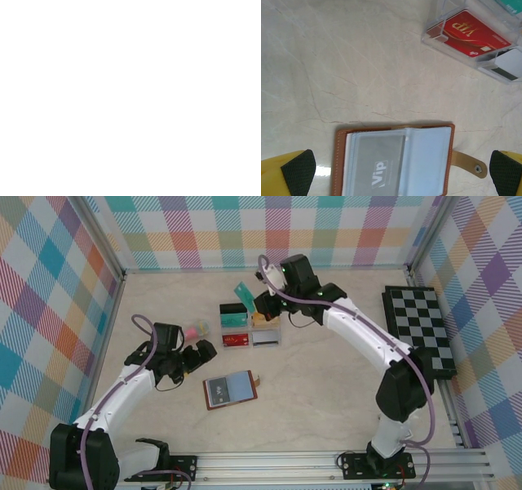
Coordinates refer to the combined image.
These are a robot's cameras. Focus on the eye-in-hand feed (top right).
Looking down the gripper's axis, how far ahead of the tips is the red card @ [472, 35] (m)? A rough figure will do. 0.14 m
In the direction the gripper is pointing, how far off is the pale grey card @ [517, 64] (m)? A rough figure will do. 0.17 m
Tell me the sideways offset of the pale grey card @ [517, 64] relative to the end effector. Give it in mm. right by 164 mm
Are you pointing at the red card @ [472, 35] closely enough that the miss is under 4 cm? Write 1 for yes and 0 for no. 0
